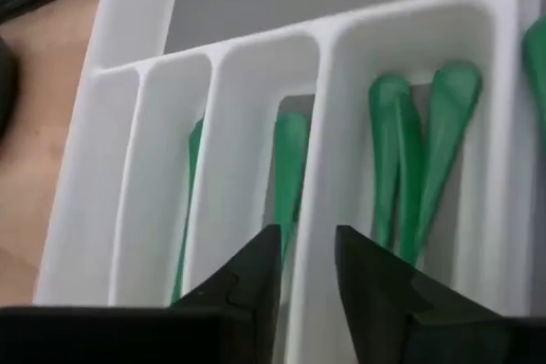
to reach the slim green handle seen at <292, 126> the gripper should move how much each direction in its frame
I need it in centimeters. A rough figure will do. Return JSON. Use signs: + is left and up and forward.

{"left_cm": 0, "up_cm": 2, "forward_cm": 8}

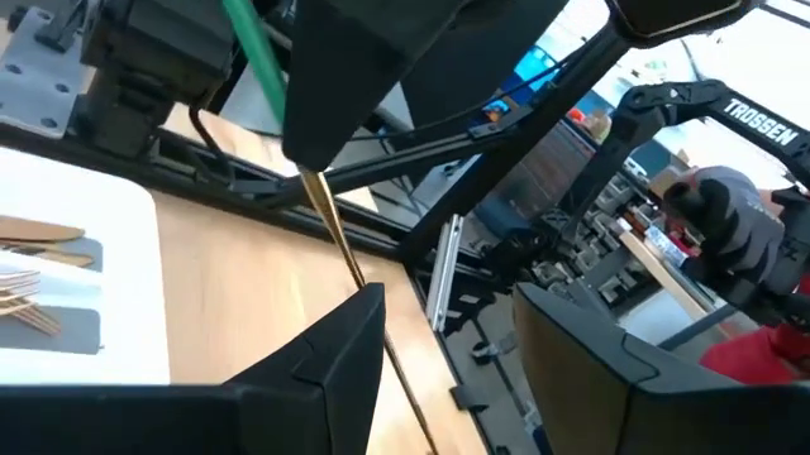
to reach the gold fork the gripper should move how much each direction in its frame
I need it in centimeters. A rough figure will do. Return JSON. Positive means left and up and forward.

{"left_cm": 22, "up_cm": -6, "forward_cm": 9}

